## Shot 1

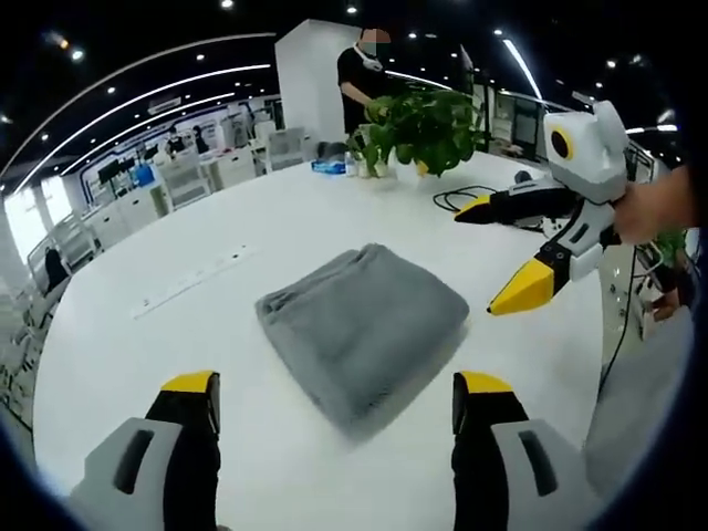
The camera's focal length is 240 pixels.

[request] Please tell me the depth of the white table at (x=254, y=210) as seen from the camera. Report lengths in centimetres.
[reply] 58.4 cm
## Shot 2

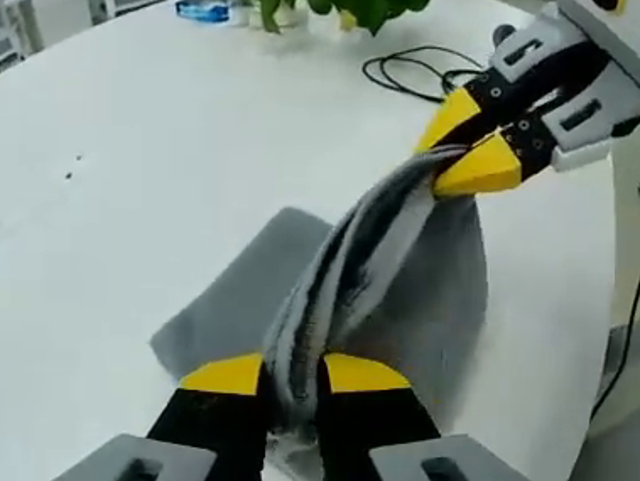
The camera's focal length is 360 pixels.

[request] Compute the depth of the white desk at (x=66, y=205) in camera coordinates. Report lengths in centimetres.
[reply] 32.3 cm
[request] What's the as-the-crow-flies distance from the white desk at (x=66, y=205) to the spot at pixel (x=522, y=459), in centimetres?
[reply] 49.6 cm
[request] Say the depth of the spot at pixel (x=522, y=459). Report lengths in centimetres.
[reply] 20.6 cm
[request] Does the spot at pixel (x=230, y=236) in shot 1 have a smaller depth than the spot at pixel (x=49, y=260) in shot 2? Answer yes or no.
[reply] no
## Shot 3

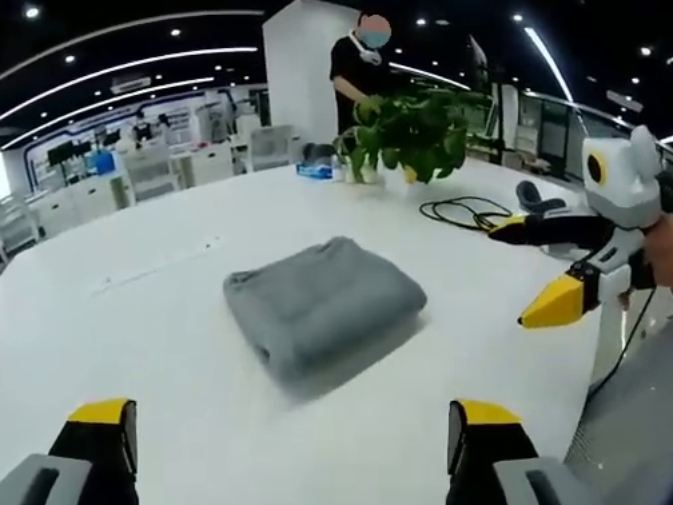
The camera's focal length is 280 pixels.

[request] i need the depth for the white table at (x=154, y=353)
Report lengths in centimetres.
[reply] 25.3 cm
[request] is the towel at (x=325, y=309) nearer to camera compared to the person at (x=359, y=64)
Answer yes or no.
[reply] yes
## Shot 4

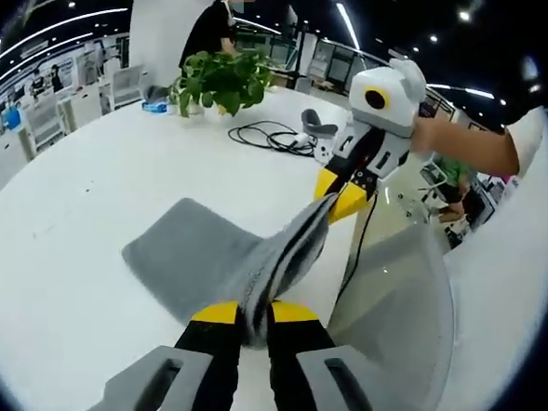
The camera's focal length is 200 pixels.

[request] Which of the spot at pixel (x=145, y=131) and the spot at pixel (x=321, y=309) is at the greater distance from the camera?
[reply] the spot at pixel (x=145, y=131)
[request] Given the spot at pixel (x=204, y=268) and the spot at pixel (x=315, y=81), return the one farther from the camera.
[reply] the spot at pixel (x=315, y=81)
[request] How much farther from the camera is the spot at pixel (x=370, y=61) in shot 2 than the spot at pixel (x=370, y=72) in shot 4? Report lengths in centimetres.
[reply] 41.8 cm
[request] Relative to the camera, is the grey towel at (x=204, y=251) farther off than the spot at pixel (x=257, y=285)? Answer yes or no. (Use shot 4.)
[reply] yes
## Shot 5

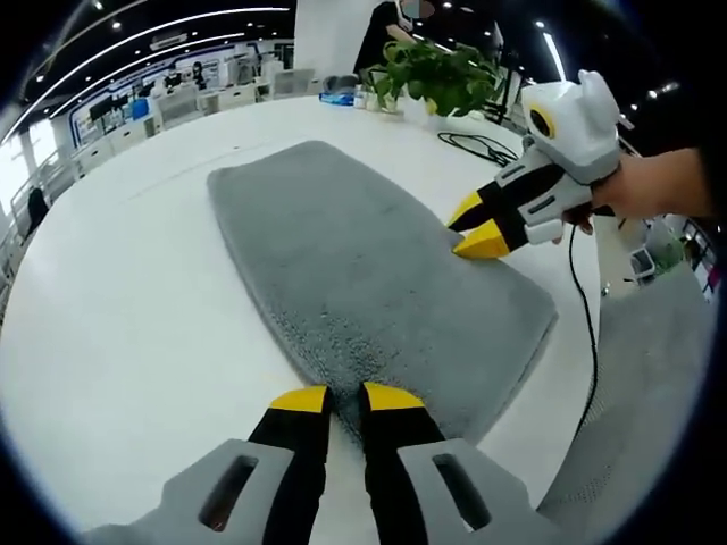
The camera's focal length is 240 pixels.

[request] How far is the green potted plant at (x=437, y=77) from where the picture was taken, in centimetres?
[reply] 43.0 cm
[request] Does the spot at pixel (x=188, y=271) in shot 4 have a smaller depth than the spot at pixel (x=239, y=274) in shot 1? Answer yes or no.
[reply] yes
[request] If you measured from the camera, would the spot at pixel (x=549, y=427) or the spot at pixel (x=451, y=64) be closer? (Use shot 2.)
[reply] the spot at pixel (x=549, y=427)
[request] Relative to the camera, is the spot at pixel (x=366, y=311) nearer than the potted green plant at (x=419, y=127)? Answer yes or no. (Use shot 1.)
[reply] yes
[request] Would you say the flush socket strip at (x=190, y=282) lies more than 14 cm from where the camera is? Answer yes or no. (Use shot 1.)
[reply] yes
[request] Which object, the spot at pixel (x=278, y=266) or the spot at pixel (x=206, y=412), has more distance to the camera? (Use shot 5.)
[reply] the spot at pixel (x=278, y=266)
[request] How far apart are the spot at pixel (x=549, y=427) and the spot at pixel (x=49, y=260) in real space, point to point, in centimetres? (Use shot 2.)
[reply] 47.4 cm
